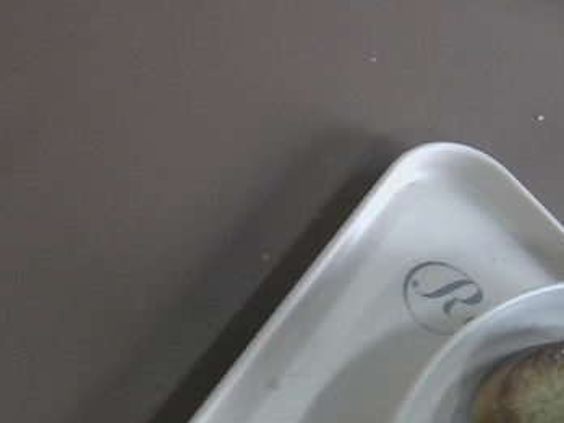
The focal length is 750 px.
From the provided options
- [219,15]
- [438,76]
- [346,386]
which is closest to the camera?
[346,386]

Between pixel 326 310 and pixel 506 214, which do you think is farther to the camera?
pixel 506 214

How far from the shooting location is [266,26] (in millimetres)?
256

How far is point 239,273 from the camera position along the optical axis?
0.221m

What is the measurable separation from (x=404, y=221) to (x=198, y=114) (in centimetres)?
7.6

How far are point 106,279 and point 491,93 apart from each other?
0.167m

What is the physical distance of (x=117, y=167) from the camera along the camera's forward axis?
216mm

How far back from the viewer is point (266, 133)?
0.793 ft

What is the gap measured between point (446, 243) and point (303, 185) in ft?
0.178

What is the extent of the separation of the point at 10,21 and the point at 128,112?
4.2 cm

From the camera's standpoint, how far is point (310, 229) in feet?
0.777

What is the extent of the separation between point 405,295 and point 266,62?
0.089m

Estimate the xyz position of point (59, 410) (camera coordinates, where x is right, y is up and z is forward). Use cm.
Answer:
(-5.6, -5.0, 18.7)

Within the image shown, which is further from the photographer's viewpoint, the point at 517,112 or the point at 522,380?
the point at 517,112

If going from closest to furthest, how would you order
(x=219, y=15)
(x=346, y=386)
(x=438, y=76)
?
1. (x=346, y=386)
2. (x=219, y=15)
3. (x=438, y=76)

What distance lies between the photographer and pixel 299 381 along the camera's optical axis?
0.709 feet

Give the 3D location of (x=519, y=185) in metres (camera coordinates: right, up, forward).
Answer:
(0.084, 0.009, 0.271)

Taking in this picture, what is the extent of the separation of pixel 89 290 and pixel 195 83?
75 millimetres

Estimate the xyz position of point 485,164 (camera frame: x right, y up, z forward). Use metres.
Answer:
(0.070, 0.016, 0.265)

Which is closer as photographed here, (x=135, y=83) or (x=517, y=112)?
(x=135, y=83)

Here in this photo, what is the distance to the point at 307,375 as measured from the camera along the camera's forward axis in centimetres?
21.8

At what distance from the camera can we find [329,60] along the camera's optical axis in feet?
0.862

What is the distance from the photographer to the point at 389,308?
23.8cm
